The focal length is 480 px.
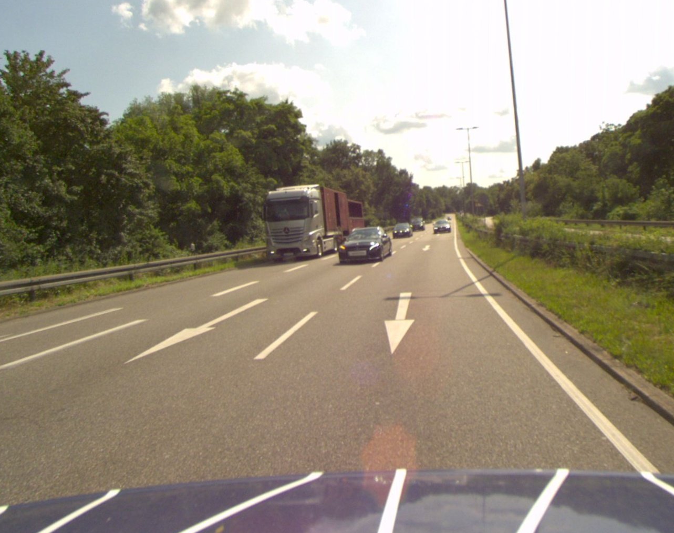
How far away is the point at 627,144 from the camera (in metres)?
68.6

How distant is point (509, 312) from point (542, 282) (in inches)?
95.6

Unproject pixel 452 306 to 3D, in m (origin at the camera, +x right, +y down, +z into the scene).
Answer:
(2.32, 0.78, 9.27)

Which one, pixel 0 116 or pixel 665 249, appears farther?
pixel 0 116

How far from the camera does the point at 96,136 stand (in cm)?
2065

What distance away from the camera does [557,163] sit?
74.4 m

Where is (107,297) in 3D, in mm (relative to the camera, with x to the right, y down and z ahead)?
(-6265, 803, 14580)

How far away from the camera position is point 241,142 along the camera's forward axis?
39318 mm

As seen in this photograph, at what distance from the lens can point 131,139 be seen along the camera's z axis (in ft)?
94.9

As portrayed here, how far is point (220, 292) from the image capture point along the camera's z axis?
46.8ft

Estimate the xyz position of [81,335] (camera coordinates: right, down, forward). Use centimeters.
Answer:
(-447, 119, 945)

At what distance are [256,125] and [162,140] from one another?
13.0 m

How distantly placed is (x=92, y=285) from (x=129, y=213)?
8036 millimetres

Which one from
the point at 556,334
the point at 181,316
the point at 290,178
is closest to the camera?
the point at 556,334

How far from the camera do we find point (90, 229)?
20632 millimetres

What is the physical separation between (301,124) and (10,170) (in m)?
29.1

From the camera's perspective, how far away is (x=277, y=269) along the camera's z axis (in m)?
20.8

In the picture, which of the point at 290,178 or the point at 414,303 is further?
the point at 290,178

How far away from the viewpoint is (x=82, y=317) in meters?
11.8

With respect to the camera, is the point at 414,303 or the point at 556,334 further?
the point at 414,303

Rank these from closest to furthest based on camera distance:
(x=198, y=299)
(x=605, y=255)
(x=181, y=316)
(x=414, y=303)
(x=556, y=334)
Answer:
(x=556, y=334)
(x=605, y=255)
(x=414, y=303)
(x=181, y=316)
(x=198, y=299)

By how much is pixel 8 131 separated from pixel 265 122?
3344 cm

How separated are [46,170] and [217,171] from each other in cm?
1534
